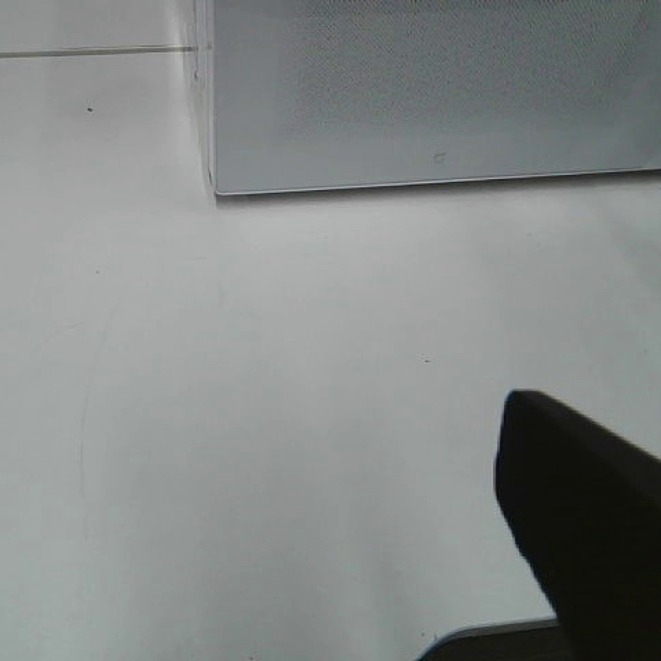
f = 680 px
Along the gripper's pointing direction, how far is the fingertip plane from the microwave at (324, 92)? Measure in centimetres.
around 37.8 centimetres
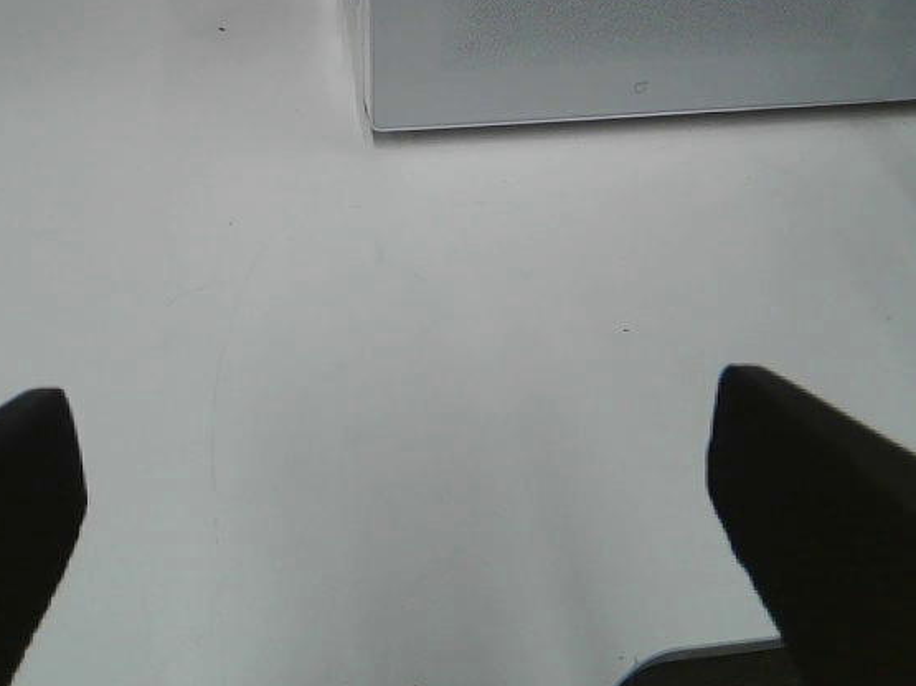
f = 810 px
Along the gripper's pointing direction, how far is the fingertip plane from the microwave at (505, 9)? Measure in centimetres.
around 37.8 centimetres
